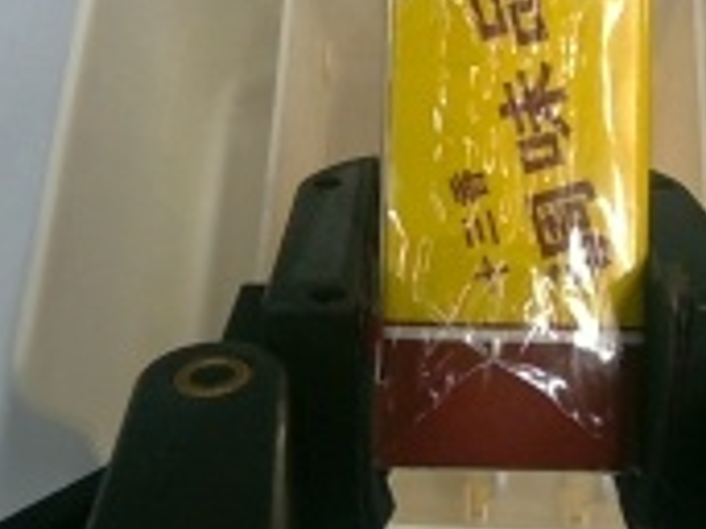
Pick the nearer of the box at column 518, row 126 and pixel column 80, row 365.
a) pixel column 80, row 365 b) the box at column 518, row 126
b
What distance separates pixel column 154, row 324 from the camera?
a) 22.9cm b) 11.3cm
a
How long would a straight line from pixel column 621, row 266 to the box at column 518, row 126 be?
1.7cm
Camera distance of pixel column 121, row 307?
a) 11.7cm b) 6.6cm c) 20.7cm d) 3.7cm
c
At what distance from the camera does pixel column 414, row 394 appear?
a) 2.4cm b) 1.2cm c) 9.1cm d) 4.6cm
c
